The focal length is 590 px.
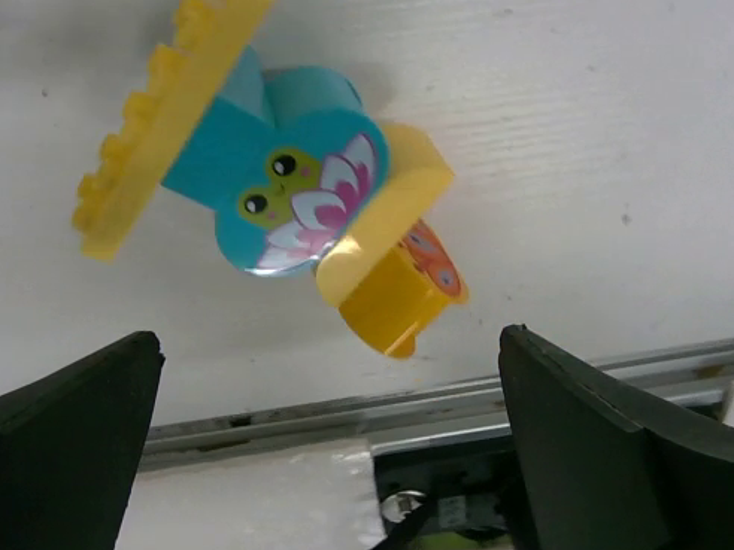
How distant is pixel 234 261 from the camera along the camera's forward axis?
18.3 centimetres

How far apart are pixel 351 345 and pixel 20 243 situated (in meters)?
0.151

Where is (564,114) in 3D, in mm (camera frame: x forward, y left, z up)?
(232, -78, 63)

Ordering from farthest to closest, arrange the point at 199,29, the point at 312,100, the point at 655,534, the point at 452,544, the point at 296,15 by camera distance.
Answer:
1. the point at 452,544
2. the point at 296,15
3. the point at 312,100
4. the point at 199,29
5. the point at 655,534

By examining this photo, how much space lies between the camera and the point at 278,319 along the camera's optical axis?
27.4cm

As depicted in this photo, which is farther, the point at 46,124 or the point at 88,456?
the point at 46,124

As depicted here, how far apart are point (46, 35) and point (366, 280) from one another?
0.442 ft

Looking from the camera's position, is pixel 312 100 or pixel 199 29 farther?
pixel 312 100

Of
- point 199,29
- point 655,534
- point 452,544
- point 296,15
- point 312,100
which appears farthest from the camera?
point 452,544

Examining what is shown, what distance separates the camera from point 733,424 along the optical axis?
0.340 metres

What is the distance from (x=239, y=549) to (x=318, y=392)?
0.466 ft

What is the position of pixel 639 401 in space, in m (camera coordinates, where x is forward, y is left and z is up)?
(0.095, -0.043, -0.020)

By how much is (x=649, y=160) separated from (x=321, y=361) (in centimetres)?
17.4

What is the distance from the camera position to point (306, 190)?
0.172 metres

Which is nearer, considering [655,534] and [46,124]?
[655,534]

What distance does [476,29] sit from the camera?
0.208m

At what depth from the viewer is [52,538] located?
96 mm

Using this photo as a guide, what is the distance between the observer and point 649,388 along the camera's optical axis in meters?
0.333

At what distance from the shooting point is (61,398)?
99 mm

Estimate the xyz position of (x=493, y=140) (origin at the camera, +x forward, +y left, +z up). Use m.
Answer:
(0.235, -0.050, 0.053)

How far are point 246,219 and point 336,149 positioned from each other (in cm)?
3.4

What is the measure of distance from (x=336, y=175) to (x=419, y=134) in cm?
4.4

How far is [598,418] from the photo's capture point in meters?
0.091
